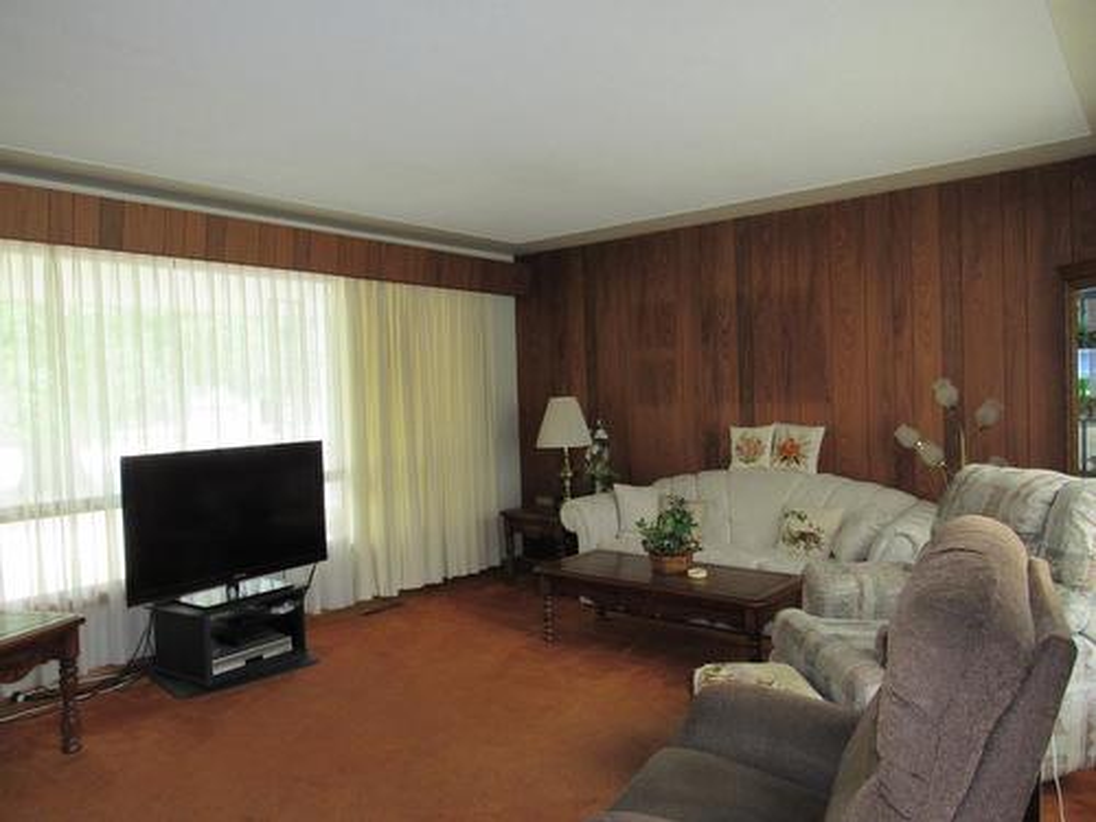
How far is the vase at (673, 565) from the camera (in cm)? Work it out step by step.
Edges: (651, 564), (692, 564)
Actual span ≈ 21.4 cm
Apparent span = 692 - 651 = 41 px
Focal length ≈ 770 px
Distance = focal length * actual span / apparent span = 770 * 21.4 / 41 = 401.9 cm
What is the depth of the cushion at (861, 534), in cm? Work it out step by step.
Edges: (871, 508), (850, 560)
Actual span ≈ 30.8 cm
Apparent span = sqrt((871 - 850)^2 + (560 - 508)^2) = 56 px
Distance = focal length * actual span / apparent span = 770 * 30.8 / 56 = 423.5 cm
